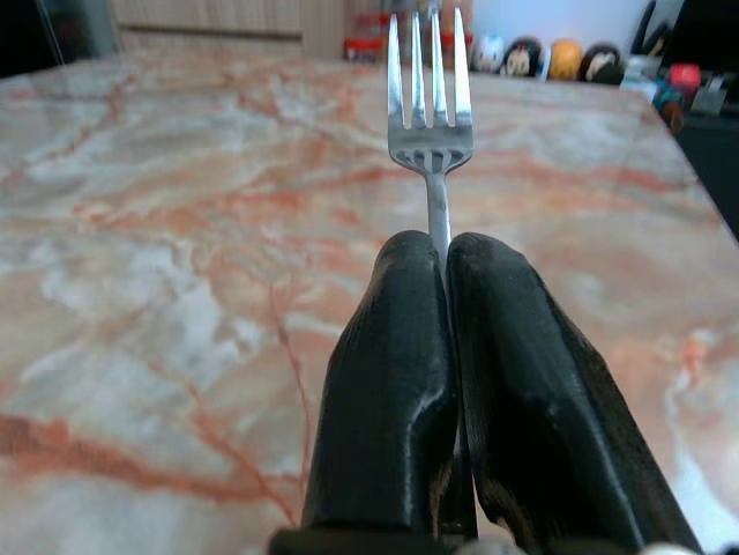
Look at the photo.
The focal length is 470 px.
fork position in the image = (x=431, y=141)
